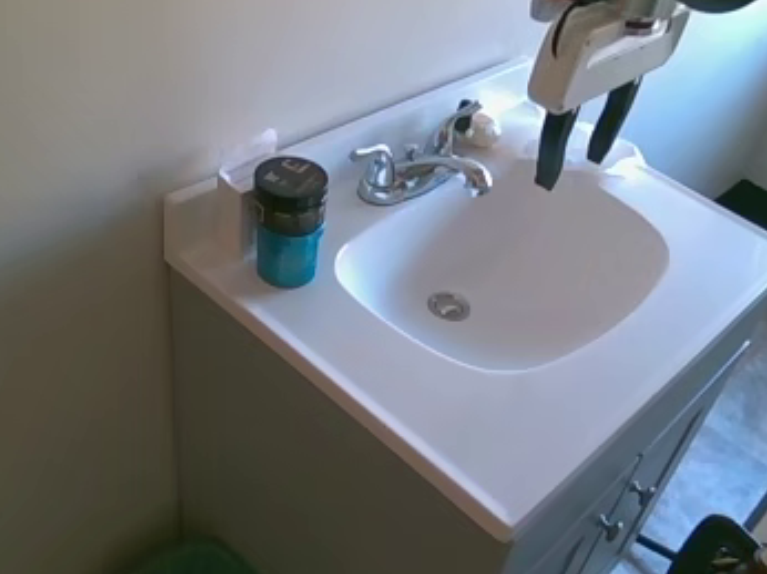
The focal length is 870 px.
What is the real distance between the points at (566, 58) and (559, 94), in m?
0.029
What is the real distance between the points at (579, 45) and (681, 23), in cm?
17.2
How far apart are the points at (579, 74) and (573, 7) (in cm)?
5.6
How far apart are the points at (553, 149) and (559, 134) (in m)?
0.020
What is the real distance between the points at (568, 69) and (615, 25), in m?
0.060
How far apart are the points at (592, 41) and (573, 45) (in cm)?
2.1
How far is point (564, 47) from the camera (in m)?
0.693
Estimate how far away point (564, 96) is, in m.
0.714
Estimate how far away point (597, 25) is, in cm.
69.3
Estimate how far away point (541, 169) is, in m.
0.814
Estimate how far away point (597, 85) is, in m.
0.748
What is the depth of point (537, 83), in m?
0.719
